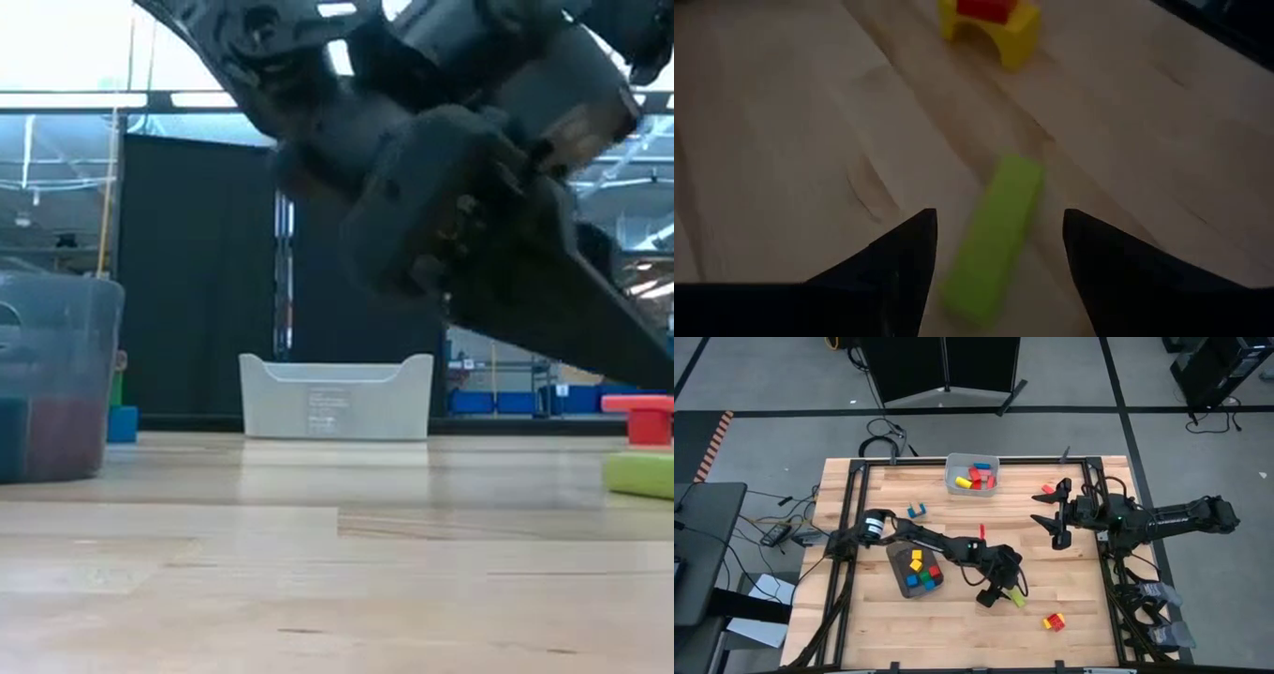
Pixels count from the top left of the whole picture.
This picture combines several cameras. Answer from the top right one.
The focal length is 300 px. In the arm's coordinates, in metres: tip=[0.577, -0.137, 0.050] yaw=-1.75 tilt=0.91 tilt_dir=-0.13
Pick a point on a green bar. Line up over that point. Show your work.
Green bar: at (997, 233)
Going straight down, the gripper lands at: (1003, 245)
Gap right in the picture ≈ -0.003 m
Gap up in the picture ≈ 0.005 m
Picture right, in the arm's axes = (cos(yaw), sin(yaw)) = (cos(-1.75), sin(-1.75)) = (-0.178, -0.984)
Picture up, in the arm's axes = (-sin(yaw), cos(yaw)) = (0.984, -0.178)
Move = gap right × picture right + gap up × picture up = -0.003 × (-0.178, -0.984) + 0.005 × (0.984, -0.178) = (0.005, 0.002) m
Goal = tip + move = (0.577, -0.137) + (0.005, 0.002) = (0.582, -0.135) m
Distance to move = √(0.005² + 0.002²) = 0.005 m
Lined up to begin with (within 0.02 m)? 0.005 < 0.02, so yes
